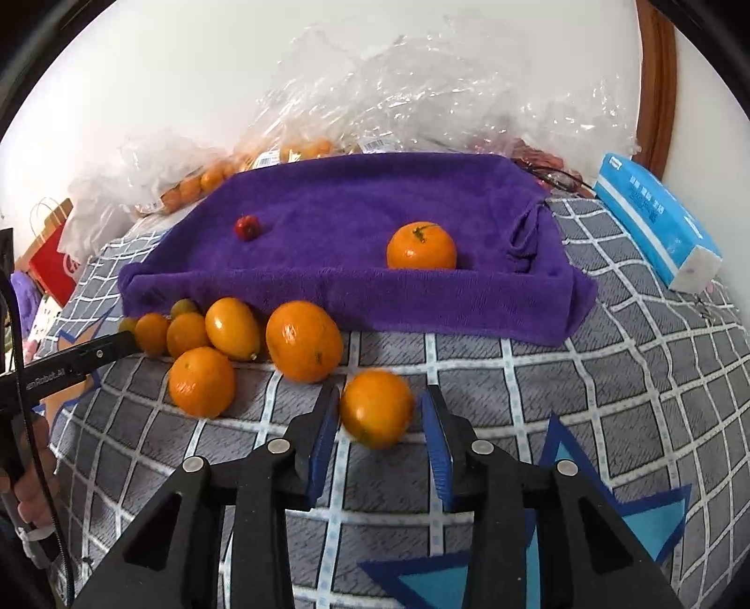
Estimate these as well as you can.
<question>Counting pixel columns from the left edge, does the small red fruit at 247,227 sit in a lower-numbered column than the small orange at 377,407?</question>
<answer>Yes.</answer>
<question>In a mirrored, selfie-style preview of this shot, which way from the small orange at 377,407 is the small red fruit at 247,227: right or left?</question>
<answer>Right.</answer>
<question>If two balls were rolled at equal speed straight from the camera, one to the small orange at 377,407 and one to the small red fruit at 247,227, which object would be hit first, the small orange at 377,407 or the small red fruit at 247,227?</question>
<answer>The small orange.</answer>
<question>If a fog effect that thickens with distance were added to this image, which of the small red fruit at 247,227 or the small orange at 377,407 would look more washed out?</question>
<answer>The small red fruit.</answer>
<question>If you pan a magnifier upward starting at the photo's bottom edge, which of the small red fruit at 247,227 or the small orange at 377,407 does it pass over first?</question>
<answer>The small orange.</answer>
